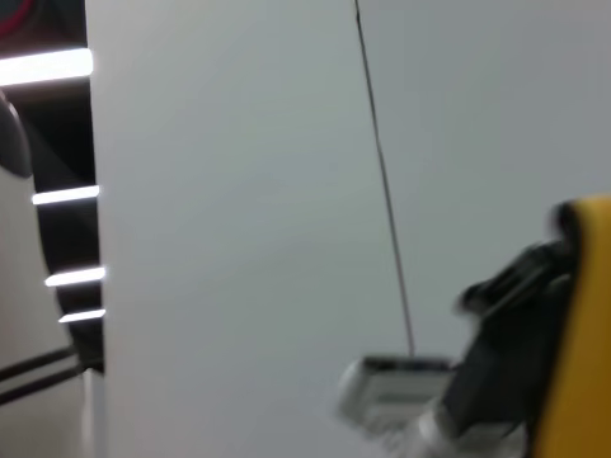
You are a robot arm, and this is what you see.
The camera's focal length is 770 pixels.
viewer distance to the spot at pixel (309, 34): 99.9 centimeters.
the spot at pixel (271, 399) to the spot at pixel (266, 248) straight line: 18.2 centimeters.
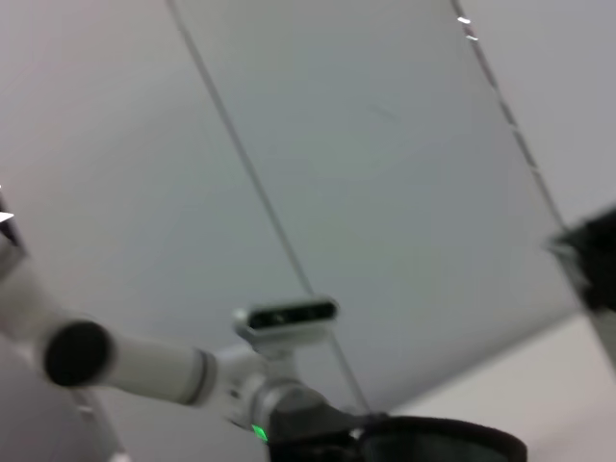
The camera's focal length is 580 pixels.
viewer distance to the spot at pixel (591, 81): 81.1 centimeters.
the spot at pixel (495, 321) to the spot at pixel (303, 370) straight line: 30.8 centimeters.
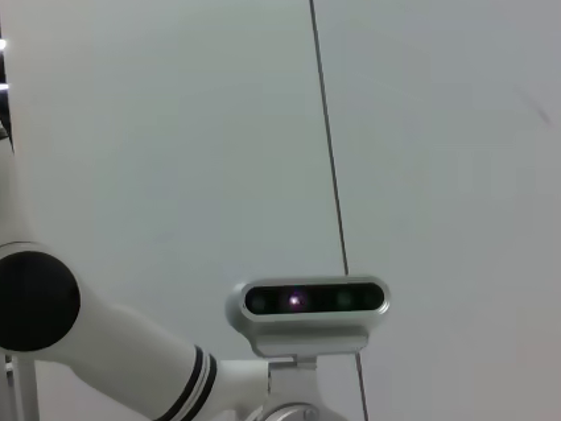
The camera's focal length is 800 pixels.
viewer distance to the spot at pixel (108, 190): 90.9 centimeters.
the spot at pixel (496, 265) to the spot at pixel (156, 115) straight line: 41.3 centimeters.
